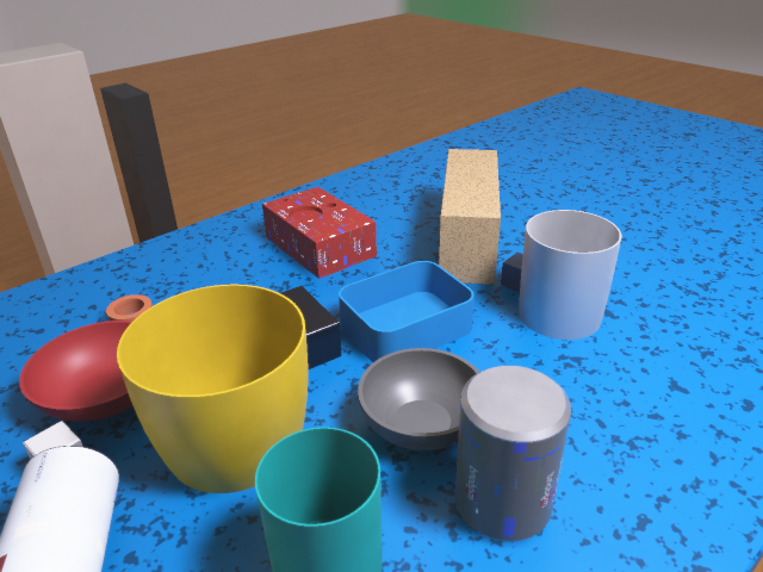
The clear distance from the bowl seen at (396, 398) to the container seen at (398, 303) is 2.8 cm.
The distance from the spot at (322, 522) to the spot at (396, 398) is 14.0 cm.
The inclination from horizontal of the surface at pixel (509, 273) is 90°.
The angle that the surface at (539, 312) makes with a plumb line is 3°.
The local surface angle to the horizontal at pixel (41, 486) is 8°.
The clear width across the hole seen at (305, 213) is 4.3 cm.
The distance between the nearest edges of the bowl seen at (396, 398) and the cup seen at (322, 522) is 6.2 cm.
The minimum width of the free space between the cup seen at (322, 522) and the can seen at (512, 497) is 6.5 cm.
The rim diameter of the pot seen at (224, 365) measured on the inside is 13.7 cm.
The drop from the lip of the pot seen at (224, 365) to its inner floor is 11.1 cm.
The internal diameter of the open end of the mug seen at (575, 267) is 8.9 cm.
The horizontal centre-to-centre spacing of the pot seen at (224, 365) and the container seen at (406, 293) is 22.3 cm.
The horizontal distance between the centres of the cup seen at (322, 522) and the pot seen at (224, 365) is 15.0 cm.
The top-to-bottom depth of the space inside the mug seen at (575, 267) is 10.2 cm.
